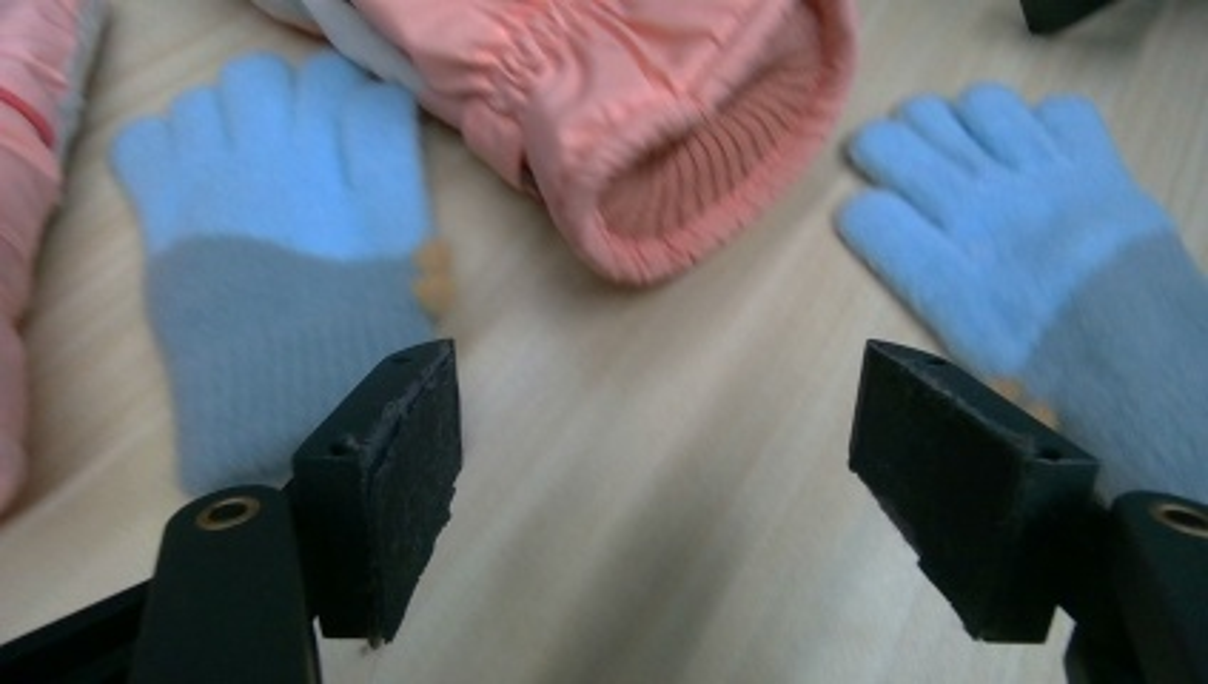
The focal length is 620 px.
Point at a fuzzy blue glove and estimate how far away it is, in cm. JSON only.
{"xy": [269, 178], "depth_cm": 15.8}
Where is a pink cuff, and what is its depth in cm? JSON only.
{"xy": [648, 106], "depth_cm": 12.1}
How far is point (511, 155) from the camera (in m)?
0.149
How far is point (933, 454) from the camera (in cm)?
8.0
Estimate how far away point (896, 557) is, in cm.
13.0
